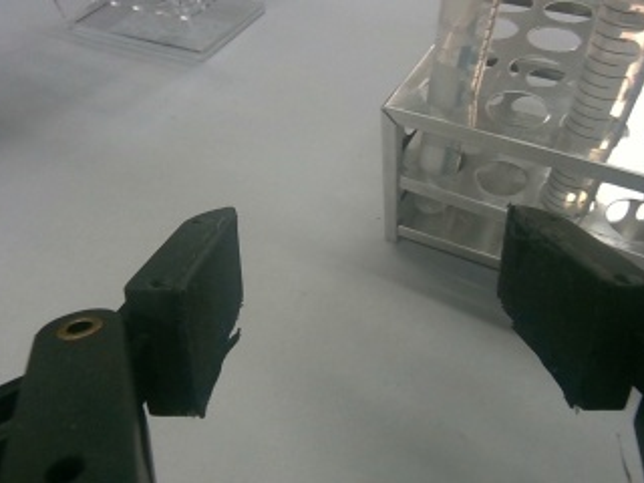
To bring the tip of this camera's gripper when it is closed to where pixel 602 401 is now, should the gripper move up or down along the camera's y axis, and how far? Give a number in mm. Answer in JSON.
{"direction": "down", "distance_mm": 21}

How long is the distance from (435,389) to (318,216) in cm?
9.9

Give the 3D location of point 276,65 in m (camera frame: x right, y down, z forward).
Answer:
(-0.032, -0.124, 0.310)

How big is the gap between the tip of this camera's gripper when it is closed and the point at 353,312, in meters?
0.074

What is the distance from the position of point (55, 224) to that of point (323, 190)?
0.142 m

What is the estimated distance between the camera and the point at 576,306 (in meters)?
0.075

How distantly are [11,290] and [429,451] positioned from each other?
20.0cm

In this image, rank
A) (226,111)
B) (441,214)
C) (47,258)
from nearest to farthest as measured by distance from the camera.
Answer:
1. (441,214)
2. (47,258)
3. (226,111)

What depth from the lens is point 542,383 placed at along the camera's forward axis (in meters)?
0.155

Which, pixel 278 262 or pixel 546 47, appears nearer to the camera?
pixel 546 47

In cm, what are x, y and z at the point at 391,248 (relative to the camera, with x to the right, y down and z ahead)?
(3.2, 0.3, 20.0)

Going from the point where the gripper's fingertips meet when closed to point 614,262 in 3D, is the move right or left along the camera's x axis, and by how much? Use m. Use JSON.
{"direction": "right", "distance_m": 0.037}

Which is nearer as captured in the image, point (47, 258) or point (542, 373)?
point (542, 373)

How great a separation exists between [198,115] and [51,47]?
18.2cm

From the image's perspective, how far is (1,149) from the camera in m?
0.283

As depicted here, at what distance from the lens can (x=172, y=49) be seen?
1.119ft

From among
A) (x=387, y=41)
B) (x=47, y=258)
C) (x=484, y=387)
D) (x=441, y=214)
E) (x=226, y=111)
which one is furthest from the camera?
(x=387, y=41)

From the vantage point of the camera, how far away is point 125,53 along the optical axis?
0.344 m

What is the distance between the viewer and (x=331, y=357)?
0.561ft

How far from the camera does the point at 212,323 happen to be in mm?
83

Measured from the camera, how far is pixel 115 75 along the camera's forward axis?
0.326 m

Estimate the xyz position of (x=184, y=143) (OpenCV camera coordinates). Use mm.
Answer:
(-82, -58, 265)

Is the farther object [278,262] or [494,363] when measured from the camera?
[278,262]

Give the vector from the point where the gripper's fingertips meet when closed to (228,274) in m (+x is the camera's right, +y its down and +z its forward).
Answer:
(-0.033, 0.001, -0.019)

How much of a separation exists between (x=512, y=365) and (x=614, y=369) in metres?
0.095

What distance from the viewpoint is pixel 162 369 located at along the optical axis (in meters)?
0.074
